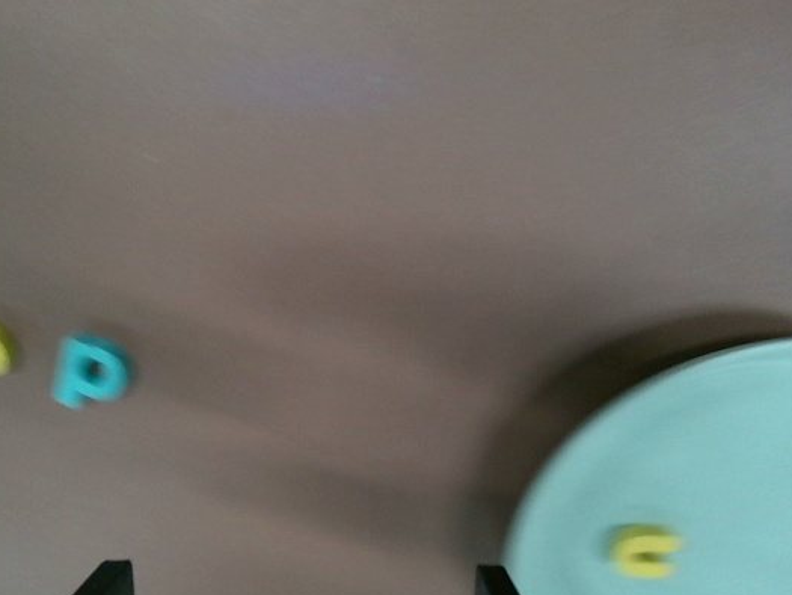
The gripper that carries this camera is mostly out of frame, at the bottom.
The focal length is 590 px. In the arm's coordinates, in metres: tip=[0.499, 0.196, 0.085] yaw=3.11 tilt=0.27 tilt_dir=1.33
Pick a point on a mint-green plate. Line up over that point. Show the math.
Mint-green plate: pixel (711, 452)
Going straight down, the gripper lands at: (331, 426)
Offset right in the image ≈ 0.156 m
Offset up in the image ≈ -0.007 m
Image right, in the arm's axes = (cos(yaw), sin(yaw)) = (cos(3.11), sin(3.11)) = (-1.000, 0.032)
Image up, in the arm's axes = (-sin(yaw), cos(yaw)) = (-0.032, -1.000)
Move = offset right × image right + offset up × image up = 0.156 × (-1.000, 0.032) + (-0.007) × (-0.032, -1.000) = (-0.156, 0.012) m
New position = tip + move = (0.499, 0.196) + (-0.156, 0.012) = (0.343, 0.208) m
Length of the move = √((-0.156)² + 0.012²) = 0.156 m
Lined up to begin with (within 0.02 m)? 0.156 ≥ 0.02, so no
